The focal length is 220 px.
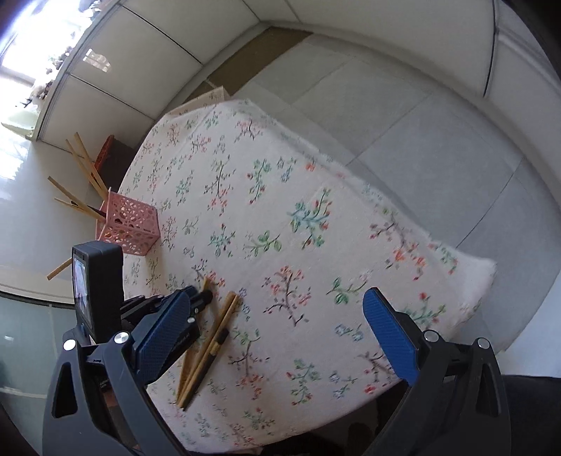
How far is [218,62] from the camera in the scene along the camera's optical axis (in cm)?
87.7

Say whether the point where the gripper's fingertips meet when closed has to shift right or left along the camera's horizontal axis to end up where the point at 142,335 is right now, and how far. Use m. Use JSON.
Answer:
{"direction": "left", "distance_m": 0.054}

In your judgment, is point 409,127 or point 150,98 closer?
point 409,127

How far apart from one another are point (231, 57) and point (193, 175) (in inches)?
40.96

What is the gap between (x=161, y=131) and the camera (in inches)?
15.74

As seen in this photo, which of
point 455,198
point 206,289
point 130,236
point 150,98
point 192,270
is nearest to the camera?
point 206,289

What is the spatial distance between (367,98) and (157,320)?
0.631 m

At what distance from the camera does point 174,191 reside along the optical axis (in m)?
0.325

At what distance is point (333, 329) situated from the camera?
166mm

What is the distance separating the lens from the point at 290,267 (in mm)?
198

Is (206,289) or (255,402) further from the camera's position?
(206,289)

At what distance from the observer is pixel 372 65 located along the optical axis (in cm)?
47.3

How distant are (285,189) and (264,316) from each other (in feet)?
0.423

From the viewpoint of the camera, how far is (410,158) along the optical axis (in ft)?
1.299

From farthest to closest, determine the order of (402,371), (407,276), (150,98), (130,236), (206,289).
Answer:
(150,98), (130,236), (206,289), (407,276), (402,371)

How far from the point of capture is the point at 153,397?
27.7cm

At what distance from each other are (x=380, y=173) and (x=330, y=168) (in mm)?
282

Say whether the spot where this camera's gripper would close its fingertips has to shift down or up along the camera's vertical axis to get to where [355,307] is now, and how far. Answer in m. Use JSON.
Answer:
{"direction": "down", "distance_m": 0.025}

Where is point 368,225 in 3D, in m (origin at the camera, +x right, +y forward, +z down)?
(0.076, 0.170, -0.005)

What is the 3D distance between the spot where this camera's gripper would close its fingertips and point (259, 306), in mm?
88

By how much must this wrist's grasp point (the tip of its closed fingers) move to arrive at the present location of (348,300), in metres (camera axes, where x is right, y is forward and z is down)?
(0.057, 0.036, 0.020)

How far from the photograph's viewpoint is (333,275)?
0.177 meters

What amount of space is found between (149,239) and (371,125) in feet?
1.774

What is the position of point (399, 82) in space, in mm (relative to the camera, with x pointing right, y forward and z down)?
(343, 425, -417)

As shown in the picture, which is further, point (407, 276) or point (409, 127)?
point (409, 127)

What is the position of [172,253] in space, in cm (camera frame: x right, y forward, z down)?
(-15.6, 29.5, 3.1)
